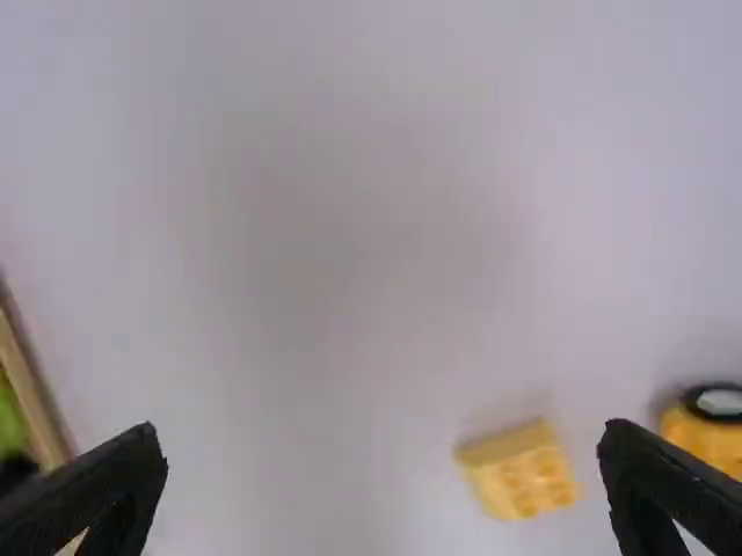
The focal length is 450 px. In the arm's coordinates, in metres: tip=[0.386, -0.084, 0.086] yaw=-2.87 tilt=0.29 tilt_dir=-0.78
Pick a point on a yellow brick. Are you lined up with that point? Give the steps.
Yellow brick: pixel (518, 469)
Going straight down, the gripper lands at: (419, 308)
Gap right in the image ≈ 0.046 m
Gap up in the image ≈ -0.067 m
Image right, in the arm's axes = (cos(yaw), sin(yaw)) = (cos(-2.87), sin(-2.87)) = (-0.963, -0.268)
Image up, in the arm's axes = (-sin(yaw), cos(yaw)) = (0.268, -0.963)
Move = gap right · image right + gap up · image up = 0.046 · (-0.963, -0.268) + (-0.067) · (0.268, -0.963) = (-0.062, 0.052) m
Goal = tip + move = (0.386, -0.084) + (-0.062, 0.052) = (0.324, -0.032) m
Length of the move = √((-0.062)² + 0.052²) = 0.081 m
Lined up (within 0.02 m)? 0.081 ≥ 0.02, so no
